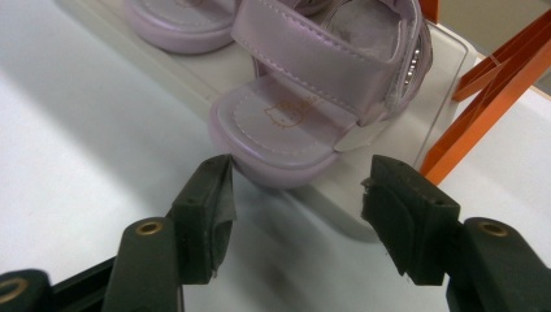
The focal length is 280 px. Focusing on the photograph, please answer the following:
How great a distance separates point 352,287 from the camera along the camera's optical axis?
11.5 centimetres

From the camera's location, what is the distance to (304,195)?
0.423 feet

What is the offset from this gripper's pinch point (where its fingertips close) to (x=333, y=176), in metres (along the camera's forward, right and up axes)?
(0.021, 0.019, -0.003)

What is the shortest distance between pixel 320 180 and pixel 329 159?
0.057 feet

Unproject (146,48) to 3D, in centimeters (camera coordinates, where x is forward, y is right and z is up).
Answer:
(14.5, -6.6, 5.5)

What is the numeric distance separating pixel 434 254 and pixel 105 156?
122mm

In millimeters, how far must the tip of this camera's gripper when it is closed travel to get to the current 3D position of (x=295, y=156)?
7

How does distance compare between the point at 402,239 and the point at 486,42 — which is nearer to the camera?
the point at 402,239

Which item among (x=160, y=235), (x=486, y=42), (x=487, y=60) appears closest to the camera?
(x=160, y=235)

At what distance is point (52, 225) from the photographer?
0.098 metres

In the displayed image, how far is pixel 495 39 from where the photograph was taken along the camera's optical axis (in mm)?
1242

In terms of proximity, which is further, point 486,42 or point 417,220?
point 486,42

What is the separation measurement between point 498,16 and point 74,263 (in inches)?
63.80

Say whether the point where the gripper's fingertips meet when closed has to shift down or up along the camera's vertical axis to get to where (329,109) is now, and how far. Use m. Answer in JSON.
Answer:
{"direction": "up", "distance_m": 0.028}

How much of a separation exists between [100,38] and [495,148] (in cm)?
26.6

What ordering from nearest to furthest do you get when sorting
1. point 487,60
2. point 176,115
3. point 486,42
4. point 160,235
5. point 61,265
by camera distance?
point 160,235, point 61,265, point 176,115, point 487,60, point 486,42

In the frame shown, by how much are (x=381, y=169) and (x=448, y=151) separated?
2.38 inches

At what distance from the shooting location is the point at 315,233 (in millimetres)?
124

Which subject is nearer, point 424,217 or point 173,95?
point 424,217

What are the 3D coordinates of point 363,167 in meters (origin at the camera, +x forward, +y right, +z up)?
(0.143, 0.045, -0.006)

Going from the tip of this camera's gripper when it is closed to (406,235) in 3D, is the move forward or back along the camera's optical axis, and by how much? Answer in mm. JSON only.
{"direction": "back", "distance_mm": 39}

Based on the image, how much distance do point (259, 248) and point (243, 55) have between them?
11.2cm

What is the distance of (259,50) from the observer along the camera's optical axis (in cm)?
10.7

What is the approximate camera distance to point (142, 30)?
13.9 cm

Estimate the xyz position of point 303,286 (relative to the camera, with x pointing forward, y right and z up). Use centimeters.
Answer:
(11.0, 1.1, -5.1)

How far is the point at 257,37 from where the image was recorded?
0.106 metres

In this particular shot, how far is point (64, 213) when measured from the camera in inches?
3.98
